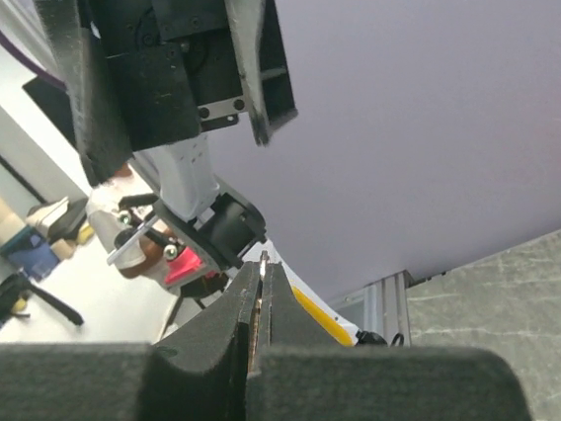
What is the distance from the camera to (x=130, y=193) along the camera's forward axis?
4.967 feet

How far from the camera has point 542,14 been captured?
2.003ft

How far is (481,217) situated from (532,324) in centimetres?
22.1

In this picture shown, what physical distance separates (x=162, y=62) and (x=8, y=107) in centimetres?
328.0

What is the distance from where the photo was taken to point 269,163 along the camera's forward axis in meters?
0.804

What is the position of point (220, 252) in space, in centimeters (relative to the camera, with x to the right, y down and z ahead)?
(-7.6, 5.4, 54.8)

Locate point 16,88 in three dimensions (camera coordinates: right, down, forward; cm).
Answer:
(-186.5, -85.9, 300.9)

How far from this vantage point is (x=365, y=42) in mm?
670

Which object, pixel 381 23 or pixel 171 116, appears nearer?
pixel 171 116

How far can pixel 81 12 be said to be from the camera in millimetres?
196

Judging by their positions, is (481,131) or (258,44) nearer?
(258,44)

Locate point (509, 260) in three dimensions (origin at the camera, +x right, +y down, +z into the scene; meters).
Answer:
(0.402, 0.088, 0.749)

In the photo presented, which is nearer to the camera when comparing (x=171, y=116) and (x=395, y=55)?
(x=171, y=116)

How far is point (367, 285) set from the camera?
0.911 meters

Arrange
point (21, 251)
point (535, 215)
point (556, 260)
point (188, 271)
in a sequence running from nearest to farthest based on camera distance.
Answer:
point (556, 260)
point (535, 215)
point (188, 271)
point (21, 251)

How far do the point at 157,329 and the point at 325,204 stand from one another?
8.554ft

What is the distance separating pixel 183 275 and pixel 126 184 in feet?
1.257

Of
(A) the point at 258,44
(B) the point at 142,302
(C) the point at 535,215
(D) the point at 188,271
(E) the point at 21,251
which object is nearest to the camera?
(A) the point at 258,44

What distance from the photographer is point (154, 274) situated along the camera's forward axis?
1.619 m

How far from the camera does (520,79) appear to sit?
0.658 metres

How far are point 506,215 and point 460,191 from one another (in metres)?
0.097

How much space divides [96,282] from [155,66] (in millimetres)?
2973

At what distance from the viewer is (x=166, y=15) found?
0.709 feet
